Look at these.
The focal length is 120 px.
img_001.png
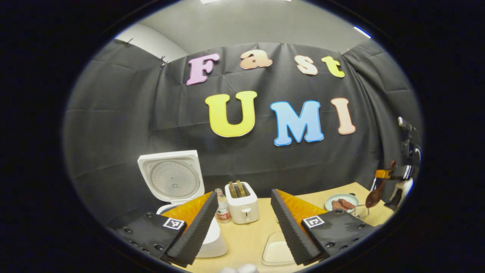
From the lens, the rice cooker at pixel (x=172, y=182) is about 414 mm away.
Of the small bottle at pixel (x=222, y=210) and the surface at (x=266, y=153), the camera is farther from the surface at (x=266, y=153).
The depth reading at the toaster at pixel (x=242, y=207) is 439 mm.
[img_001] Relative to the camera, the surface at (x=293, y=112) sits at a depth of 751 mm.
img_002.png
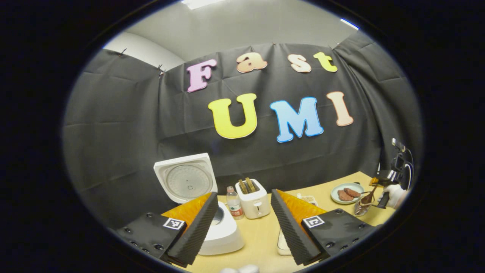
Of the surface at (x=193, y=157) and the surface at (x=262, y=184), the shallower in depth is the surface at (x=193, y=157).
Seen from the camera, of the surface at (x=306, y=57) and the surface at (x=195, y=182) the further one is the surface at (x=306, y=57).
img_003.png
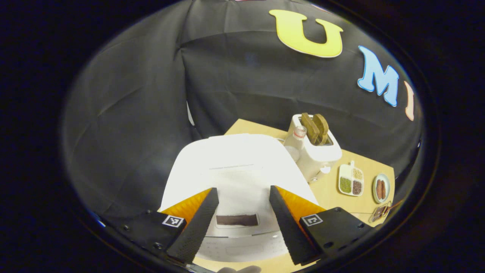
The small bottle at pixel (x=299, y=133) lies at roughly 292 mm from the camera.
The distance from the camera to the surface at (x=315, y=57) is 340 mm.
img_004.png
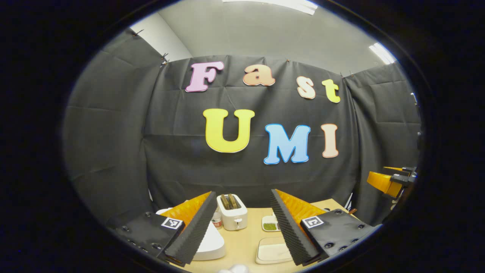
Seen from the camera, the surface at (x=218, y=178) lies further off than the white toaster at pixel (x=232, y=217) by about 367 mm.
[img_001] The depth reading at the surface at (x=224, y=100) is 799 mm.
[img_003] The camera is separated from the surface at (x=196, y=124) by 922 mm.
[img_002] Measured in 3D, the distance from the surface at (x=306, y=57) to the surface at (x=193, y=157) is 1233 mm.
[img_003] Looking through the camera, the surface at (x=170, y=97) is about 582 mm away.
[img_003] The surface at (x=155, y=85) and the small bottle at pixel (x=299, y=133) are 700 mm apart.
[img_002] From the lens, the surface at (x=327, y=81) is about 733 mm away.
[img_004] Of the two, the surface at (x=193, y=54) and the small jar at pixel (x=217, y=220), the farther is the surface at (x=193, y=54).
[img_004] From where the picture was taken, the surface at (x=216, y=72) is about 860 mm away.
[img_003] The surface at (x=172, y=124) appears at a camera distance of 664 mm.
